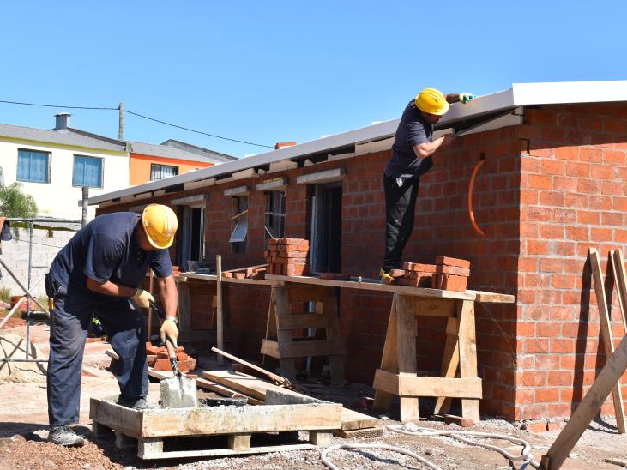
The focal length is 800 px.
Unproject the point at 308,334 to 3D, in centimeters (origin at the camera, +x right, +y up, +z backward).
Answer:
(-8, -146, -1173)

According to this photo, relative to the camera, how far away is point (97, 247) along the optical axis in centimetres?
619

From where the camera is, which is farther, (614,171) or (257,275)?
(257,275)

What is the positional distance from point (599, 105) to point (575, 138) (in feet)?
1.60

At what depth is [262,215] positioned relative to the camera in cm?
1323

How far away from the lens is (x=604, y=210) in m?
8.10

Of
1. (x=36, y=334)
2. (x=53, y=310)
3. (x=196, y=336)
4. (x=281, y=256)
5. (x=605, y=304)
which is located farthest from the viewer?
(x=36, y=334)

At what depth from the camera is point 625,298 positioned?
782cm

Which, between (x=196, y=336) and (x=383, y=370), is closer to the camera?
(x=383, y=370)

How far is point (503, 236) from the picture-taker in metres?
7.82

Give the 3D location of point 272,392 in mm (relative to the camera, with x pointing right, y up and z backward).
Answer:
(-377, -1441, -7335)

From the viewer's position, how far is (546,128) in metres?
7.79

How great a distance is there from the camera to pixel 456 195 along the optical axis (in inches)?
336

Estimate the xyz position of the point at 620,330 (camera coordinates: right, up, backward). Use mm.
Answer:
(3138, -977, -8132)

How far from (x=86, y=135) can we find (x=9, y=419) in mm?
35273

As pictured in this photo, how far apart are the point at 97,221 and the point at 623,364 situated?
4063 millimetres

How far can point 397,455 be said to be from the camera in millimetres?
6174

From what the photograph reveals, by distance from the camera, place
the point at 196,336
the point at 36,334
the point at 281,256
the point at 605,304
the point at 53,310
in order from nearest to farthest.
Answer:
the point at 53,310
the point at 605,304
the point at 281,256
the point at 196,336
the point at 36,334

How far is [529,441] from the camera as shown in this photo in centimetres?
693

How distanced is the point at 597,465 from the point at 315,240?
20.0 feet

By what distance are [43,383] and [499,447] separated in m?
6.45

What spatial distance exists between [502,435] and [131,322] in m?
3.30

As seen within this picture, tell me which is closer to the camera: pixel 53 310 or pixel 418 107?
pixel 53 310
